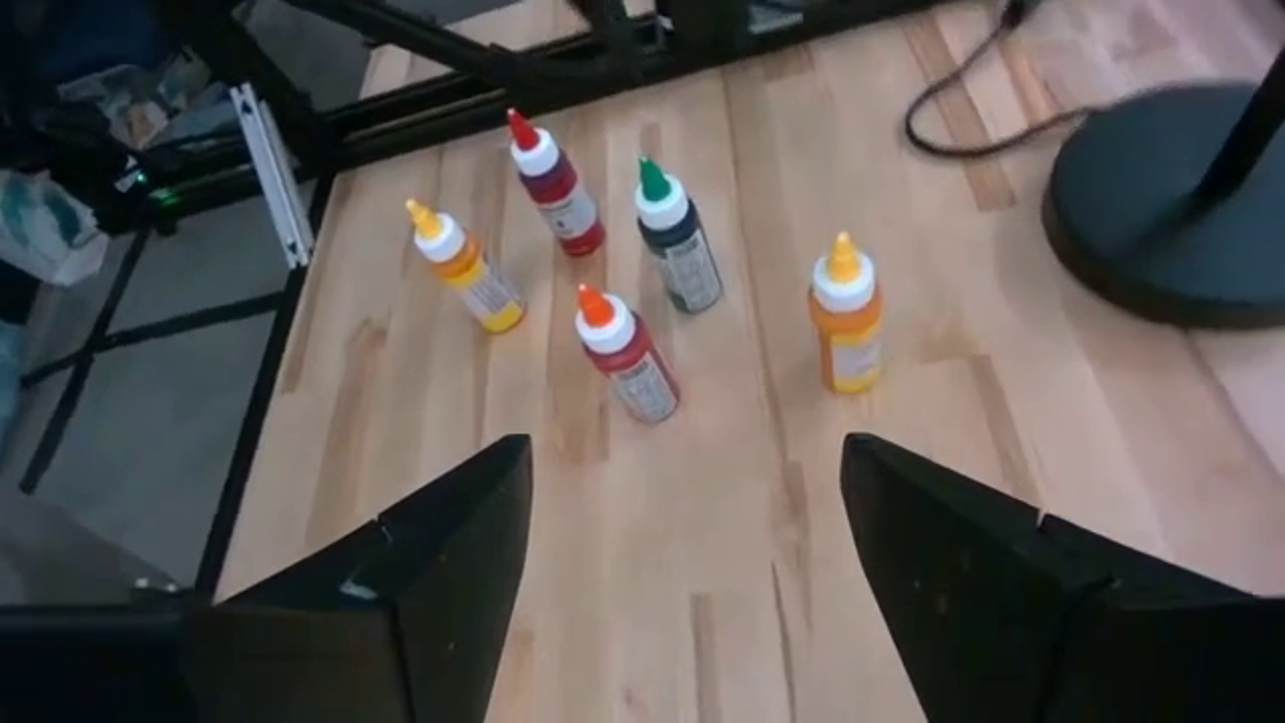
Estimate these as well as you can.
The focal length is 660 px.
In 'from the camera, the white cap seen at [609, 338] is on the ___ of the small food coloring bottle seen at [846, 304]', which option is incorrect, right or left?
right
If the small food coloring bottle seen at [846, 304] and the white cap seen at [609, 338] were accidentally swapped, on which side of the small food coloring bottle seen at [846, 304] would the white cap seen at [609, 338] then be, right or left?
right
